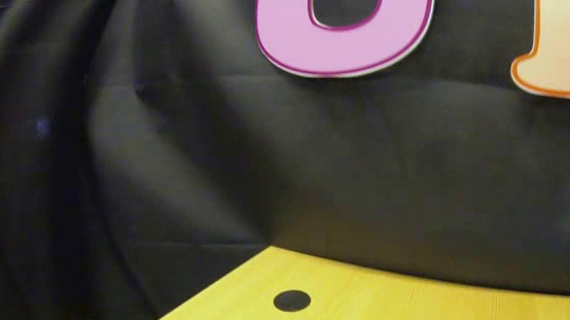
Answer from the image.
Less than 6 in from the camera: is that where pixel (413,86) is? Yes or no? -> No.
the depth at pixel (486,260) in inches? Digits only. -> 14.6
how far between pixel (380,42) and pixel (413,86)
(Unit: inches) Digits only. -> 3.0
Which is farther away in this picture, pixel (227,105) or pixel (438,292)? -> pixel (227,105)
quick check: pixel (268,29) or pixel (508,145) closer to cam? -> pixel (508,145)
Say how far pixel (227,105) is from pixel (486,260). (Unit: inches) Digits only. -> 18.4
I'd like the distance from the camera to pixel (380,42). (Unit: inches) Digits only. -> 14.5
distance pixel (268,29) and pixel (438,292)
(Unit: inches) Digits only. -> 19.3
